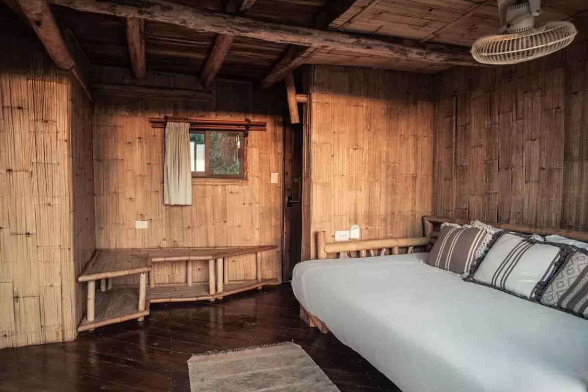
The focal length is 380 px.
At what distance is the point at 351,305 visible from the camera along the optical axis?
2.35 metres

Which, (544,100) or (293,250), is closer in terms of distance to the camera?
(544,100)

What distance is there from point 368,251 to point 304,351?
122 cm

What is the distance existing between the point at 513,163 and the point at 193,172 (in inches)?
126

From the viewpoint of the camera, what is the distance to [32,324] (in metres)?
2.88

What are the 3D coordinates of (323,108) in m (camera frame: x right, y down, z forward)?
(0.27, -0.80, 3.54)

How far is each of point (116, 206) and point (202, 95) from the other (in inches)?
61.9

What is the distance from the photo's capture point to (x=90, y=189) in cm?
392

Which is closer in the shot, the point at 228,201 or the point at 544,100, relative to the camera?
the point at 544,100

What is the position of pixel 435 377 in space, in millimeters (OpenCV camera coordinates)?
(590, 756, 1618)

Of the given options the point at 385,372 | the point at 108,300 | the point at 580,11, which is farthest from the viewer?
the point at 108,300

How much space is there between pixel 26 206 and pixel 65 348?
1113mm

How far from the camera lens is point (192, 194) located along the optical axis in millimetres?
4428

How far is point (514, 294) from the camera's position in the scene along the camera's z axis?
2387mm

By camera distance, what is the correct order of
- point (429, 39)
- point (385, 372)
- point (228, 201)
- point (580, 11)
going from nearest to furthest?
point (385, 372) → point (580, 11) → point (429, 39) → point (228, 201)

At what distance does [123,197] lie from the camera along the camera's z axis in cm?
422

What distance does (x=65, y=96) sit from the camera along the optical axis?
2883mm

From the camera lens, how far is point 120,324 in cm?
335

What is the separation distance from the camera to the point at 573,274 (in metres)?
2.17

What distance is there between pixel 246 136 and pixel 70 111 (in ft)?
6.51

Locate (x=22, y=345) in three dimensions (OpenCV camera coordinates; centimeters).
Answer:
(-207, 113, 285)

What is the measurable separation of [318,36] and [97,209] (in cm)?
302

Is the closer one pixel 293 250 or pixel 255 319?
pixel 255 319
